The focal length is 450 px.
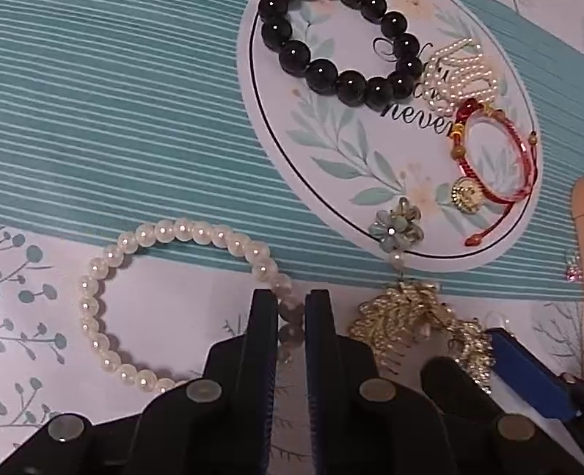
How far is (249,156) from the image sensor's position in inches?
7.33

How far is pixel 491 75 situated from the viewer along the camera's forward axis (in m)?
0.26

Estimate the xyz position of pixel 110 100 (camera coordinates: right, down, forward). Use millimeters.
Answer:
(-76, -55, 170)

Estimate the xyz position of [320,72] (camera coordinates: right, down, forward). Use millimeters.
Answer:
(13, -75, 196)

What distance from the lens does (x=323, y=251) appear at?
18.8 cm

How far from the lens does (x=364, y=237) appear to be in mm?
196

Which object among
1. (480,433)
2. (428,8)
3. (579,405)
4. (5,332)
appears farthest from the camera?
(428,8)

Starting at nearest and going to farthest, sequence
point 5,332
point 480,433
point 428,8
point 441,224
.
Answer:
point 480,433, point 5,332, point 441,224, point 428,8

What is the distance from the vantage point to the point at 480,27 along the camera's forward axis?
274 mm

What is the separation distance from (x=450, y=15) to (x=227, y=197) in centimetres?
20.4

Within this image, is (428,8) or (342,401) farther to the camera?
(428,8)

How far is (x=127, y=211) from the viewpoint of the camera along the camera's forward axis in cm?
16.2

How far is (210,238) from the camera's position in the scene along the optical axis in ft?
0.56

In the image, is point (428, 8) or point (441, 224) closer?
point (441, 224)

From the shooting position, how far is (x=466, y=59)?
25.0cm

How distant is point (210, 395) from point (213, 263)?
9.1 centimetres

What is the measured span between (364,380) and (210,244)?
9.8cm

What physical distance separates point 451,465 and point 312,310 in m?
0.06

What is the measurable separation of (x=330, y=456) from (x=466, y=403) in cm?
2.8

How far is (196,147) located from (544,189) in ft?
0.69

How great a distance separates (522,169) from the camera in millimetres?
248

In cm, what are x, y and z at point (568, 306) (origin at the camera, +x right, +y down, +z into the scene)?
(16.7, 4.7, 23.7)

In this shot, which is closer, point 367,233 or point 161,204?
point 161,204
